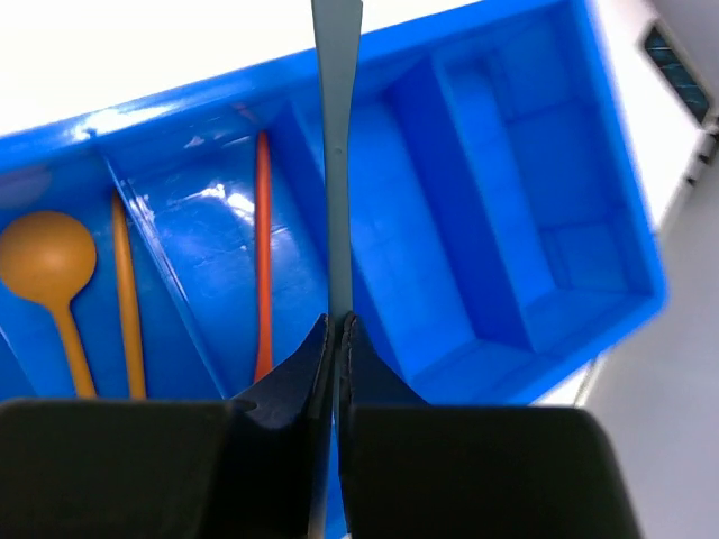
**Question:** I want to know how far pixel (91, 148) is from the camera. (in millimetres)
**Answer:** 155

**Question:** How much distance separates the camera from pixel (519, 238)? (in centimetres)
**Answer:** 32.0

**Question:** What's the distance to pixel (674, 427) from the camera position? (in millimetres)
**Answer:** 348

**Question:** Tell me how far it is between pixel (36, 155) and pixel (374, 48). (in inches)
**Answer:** 5.4

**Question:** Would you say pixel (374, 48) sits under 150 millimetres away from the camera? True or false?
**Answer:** false

